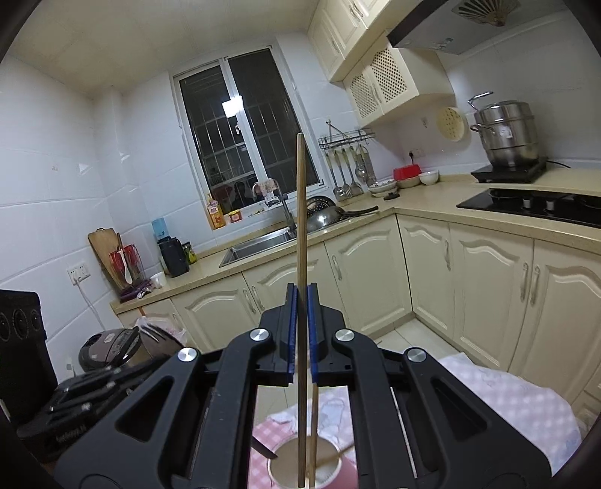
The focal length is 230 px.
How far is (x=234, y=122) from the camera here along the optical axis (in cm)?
159.3

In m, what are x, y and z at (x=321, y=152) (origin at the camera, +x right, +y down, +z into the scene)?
(0.140, -0.593, 1.672)

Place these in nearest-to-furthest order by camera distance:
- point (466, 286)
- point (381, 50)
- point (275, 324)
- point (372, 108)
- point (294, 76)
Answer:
point (275, 324), point (466, 286), point (381, 50), point (372, 108), point (294, 76)

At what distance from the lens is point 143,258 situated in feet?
4.306

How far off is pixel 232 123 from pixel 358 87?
0.985m

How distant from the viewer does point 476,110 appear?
2.095ft

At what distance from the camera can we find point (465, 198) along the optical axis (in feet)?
2.817

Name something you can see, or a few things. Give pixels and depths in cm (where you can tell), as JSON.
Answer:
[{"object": "cup", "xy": [338, 475]}, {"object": "chopstick", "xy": [301, 226], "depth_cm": 14.0}, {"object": "rice cooker", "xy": [109, 350]}, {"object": "white cloth", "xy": [507, 399]}]

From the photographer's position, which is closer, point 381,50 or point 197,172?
point 381,50

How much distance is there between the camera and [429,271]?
1037 mm

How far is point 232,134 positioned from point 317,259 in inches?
45.58

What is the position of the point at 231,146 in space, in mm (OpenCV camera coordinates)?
(-534, -646, 1619)

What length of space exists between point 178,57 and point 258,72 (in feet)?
2.324

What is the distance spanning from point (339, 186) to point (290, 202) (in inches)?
15.08

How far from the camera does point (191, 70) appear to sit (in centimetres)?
142.9

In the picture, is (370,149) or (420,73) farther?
(370,149)

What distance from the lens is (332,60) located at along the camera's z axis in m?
1.346

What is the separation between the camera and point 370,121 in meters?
1.508
